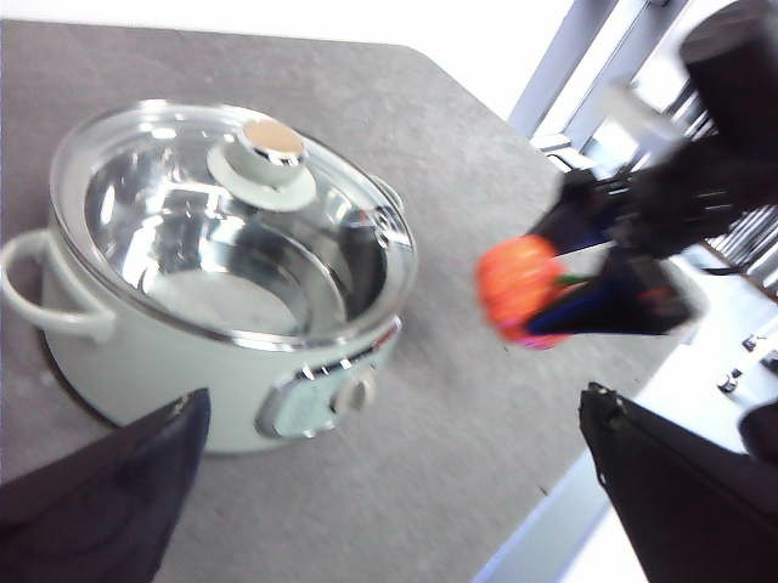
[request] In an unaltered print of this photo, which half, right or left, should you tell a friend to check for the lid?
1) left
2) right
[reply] 1) left
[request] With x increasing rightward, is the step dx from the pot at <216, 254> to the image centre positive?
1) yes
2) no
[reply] 1) yes
